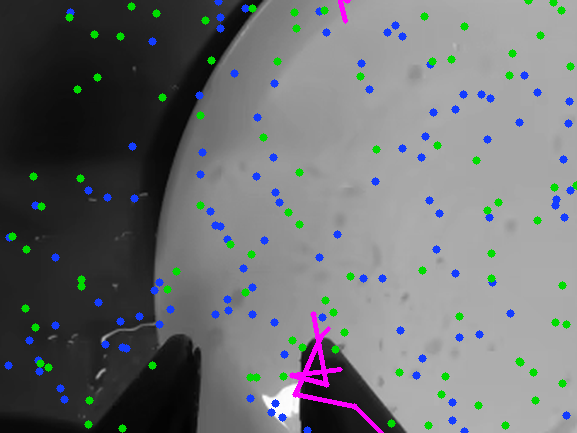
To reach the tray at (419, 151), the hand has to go right.
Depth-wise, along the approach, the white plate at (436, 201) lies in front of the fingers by 6 centimeters.
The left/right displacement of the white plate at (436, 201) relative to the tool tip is 5 centimeters to the right.
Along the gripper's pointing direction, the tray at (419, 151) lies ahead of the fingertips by 7 centimeters.
